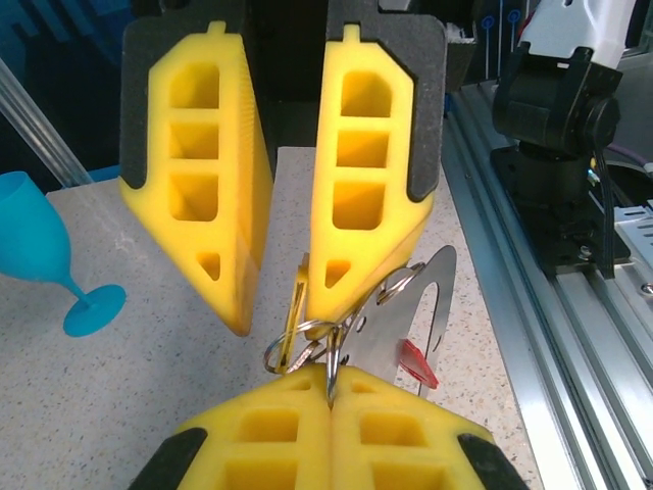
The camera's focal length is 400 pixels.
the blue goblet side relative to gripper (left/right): left
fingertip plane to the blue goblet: 0.25 m
